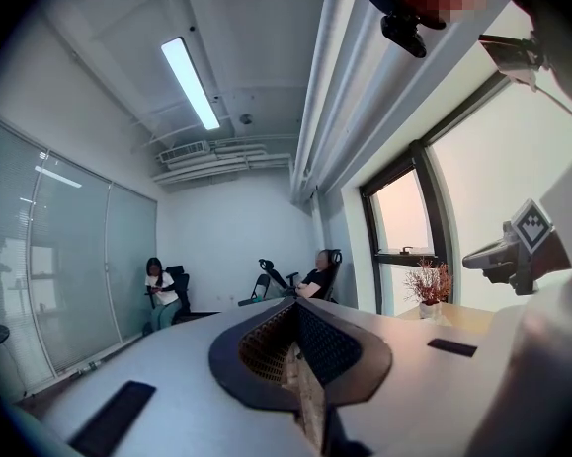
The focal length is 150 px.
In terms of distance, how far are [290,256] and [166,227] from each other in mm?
2552

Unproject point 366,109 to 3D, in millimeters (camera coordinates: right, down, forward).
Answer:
(552, -838, 792)

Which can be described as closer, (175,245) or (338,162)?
(338,162)

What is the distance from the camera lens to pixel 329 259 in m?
1.606

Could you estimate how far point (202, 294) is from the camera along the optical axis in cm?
253.8

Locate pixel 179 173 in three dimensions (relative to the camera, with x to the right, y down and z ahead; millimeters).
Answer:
(-1946, -994, 2315)

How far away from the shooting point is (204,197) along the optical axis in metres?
2.745

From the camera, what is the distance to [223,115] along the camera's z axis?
6.512 ft

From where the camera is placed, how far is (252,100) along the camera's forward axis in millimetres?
1720

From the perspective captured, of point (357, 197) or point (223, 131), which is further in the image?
point (223, 131)

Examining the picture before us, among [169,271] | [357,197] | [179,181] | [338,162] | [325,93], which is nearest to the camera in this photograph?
[325,93]

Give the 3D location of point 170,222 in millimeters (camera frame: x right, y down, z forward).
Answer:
(-2330, -110, 2611)

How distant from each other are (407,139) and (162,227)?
3832 mm

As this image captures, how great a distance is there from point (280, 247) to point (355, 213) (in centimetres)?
147.3

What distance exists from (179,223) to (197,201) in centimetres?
56.1

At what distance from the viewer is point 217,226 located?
2686mm

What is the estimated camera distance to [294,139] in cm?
249.8

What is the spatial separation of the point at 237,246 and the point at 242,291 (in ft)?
2.751

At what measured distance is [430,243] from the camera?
88.0 cm

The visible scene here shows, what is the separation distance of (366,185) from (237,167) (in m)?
2.128

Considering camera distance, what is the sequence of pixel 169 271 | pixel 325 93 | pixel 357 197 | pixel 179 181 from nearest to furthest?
pixel 325 93 < pixel 357 197 < pixel 169 271 < pixel 179 181

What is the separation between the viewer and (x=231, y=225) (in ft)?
8.867

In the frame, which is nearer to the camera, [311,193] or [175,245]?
[311,193]
